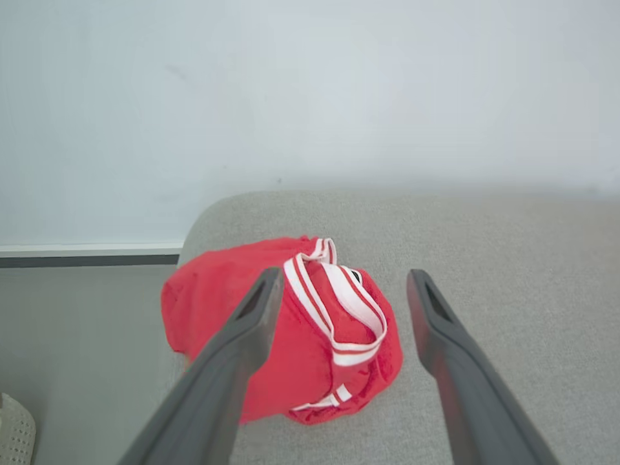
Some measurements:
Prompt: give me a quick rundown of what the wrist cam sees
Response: A crumpled red garment with white striped trim is lying on a grey, fabric-like surface, with two dark gripper fingers reaching in from the bottom. Behind it is a plain pale wall, and part of a whitish object with small holes shows at the lower left edge.

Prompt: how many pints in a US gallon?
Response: 8 pints

Prompt: Let me check the distance from the spot at x=568, y=97 to the grey seat at x=551, y=290. Reply in plain English.
Response: It's about 11.5 inches.

Prompt: The spot at x=0, y=322 closer than the spot at x=403, y=261? Yes or no?
Response: No.

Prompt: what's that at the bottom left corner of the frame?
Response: It's part of a whitish, rounded object with small holes in it, cut off by the edge of the frame.

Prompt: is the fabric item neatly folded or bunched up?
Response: It's bunched up in a loose heap.

